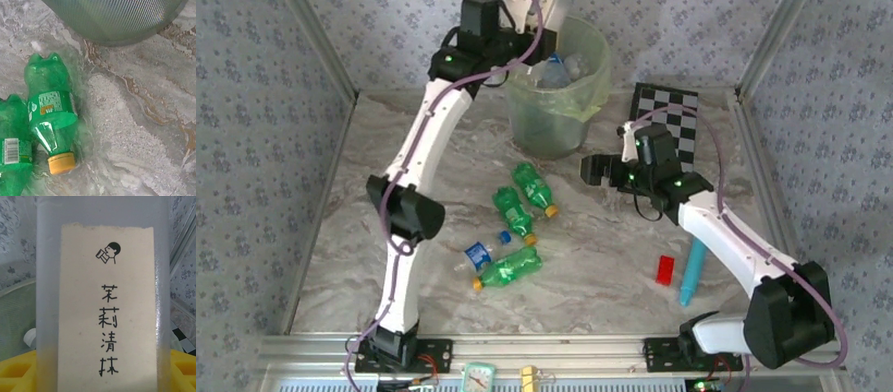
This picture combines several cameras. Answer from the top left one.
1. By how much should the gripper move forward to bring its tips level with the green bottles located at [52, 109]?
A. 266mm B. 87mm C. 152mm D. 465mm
C. 152mm
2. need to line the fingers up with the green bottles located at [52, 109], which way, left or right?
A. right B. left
B. left
